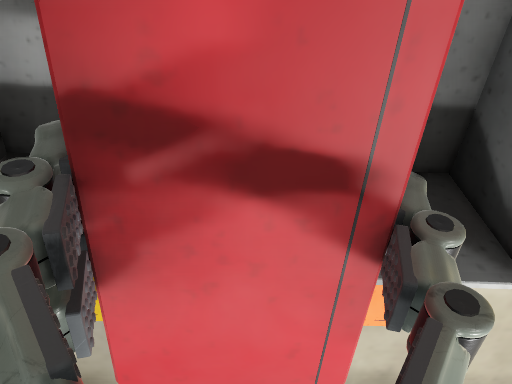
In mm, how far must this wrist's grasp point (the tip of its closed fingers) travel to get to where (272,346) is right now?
58

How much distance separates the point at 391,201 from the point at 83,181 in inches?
3.27

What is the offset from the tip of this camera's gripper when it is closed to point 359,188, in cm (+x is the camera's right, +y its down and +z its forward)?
(3.4, 0.0, -3.1)

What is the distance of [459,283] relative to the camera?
4.26 inches

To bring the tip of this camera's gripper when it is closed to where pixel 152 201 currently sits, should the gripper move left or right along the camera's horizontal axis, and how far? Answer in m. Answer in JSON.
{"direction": "left", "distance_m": 0.023}

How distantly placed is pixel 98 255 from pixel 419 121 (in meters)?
0.10

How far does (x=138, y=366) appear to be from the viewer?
0.514 feet

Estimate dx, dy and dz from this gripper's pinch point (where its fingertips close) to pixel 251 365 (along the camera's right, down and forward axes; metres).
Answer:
(0.004, 0.065, 0.013)

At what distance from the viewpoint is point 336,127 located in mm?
104

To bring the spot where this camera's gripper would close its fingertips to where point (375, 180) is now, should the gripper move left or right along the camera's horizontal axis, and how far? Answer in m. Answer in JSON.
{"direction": "right", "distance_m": 0.038}

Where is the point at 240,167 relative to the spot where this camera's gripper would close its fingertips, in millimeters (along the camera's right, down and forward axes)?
(2, -6, -36)

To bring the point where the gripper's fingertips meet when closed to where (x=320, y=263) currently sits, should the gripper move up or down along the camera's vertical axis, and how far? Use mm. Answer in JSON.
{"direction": "down", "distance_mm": 23}

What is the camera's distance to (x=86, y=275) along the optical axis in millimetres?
118

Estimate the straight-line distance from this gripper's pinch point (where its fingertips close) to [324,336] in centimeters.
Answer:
6.0

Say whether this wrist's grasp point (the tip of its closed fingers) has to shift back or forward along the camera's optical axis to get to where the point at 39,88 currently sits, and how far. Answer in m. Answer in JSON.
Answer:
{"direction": "forward", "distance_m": 0.184}

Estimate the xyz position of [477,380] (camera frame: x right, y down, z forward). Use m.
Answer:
(0.385, 0.328, 0.737)

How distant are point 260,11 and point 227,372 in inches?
5.06

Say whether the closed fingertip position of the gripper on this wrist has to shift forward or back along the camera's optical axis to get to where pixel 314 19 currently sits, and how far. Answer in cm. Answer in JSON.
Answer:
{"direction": "back", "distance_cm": 5.6}

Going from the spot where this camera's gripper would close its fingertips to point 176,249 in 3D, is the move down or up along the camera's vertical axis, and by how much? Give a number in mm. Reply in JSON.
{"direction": "down", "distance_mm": 18}

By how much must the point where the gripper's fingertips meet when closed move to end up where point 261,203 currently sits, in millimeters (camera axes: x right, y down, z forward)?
(7, 4, -29)
